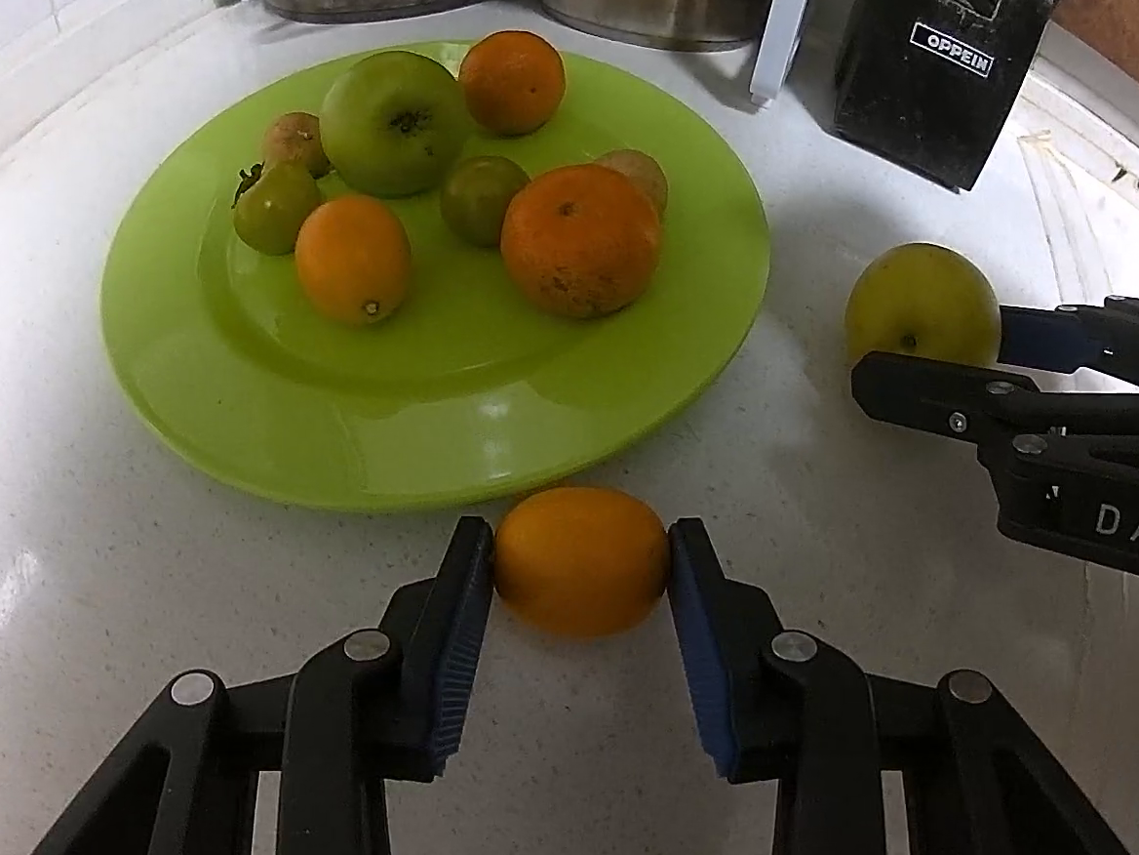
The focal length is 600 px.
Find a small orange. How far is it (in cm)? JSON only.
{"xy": [582, 561], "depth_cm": 10.7}
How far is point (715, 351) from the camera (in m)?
0.150
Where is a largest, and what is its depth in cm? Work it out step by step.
Pixel: (582, 239)
Edges: (500, 241), (662, 241)
Size in the image = 662 - 500 = 162 px
Actual size ≈ 4.2 cm
Depth = focal length * actual size / size in the image = 600 * 4.2 / 162 = 15.6 cm
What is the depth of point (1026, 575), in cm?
13.9
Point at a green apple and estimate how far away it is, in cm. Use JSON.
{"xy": [394, 125], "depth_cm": 16.7}
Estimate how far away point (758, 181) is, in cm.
23.2
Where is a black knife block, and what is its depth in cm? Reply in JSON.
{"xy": [967, 3], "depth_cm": 18.9}
